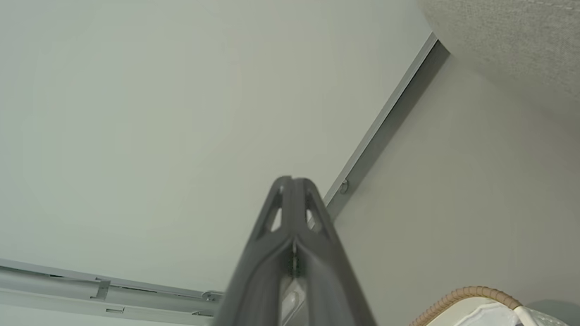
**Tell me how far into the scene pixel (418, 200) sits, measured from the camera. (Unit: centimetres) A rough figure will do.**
67

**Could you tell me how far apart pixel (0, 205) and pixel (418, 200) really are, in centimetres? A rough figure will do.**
82

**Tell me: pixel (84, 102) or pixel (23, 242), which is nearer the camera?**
pixel (84, 102)

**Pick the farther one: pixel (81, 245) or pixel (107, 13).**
pixel (81, 245)

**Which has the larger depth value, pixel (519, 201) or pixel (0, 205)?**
pixel (0, 205)

